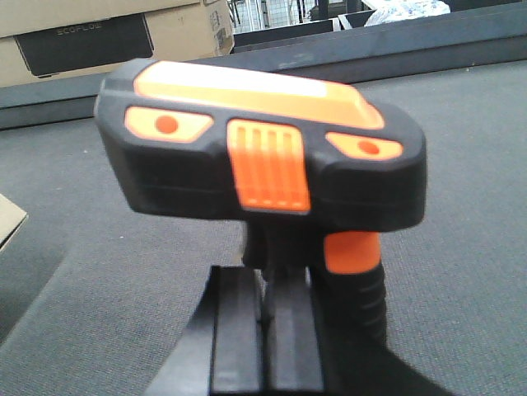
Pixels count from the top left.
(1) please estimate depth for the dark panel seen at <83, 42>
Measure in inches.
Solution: Somewhere near 28.3 inches.
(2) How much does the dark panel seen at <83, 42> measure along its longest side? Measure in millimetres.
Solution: About 237 millimetres, I think.
